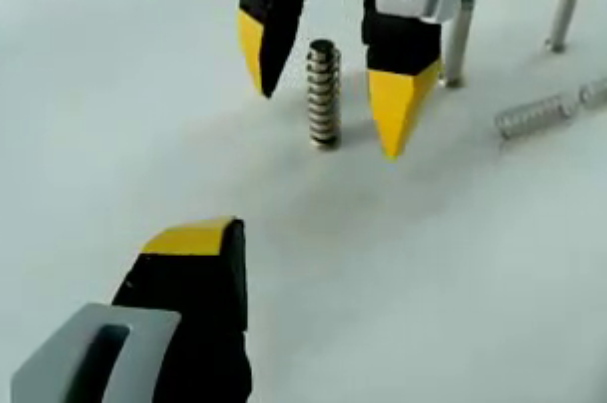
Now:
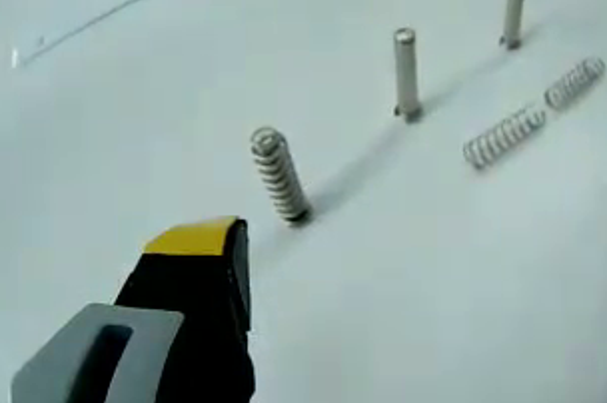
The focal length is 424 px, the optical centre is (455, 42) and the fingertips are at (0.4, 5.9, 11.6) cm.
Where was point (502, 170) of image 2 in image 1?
[529, 148]
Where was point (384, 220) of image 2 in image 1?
[410, 164]
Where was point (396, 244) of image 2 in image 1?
[417, 187]
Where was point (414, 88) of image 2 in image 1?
[460, 58]
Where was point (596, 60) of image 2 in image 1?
out of view
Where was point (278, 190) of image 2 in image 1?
[320, 104]
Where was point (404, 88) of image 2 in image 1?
[452, 55]
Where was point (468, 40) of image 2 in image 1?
[516, 39]
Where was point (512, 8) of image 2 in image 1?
[562, 13]
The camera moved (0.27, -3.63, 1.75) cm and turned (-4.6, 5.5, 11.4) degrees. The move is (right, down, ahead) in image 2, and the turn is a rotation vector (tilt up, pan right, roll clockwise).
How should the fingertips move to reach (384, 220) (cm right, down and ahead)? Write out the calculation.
In image 1: (410, 164)
Lens distortion: too large to triangulate
Depth by eye ≈ 18.8 cm
Right of the camera ≈ -3.4 cm
Down from the camera ≈ 8.5 cm
Offset = (right, down, depth) − fingertips = (-3.4, 8.5, 18.8) − (0.4, 5.9, 11.6) = (-3.8, 2.6, 7.2) cm
Between the fingers? no
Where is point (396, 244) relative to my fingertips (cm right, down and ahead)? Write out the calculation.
In image 1: (417, 187)
Lens distortion: too large to triangulate
Depth by eye ≈ 17.8 cm
Right of the camera ≈ -2.7 cm
Down from the camera ≈ 9.3 cm
Offset = (right, down, depth) − fingertips = (-2.7, 9.3, 17.8) − (0.4, 5.9, 11.6) = (-3.1, 3.4, 6.2) cm
Between the fingers? no
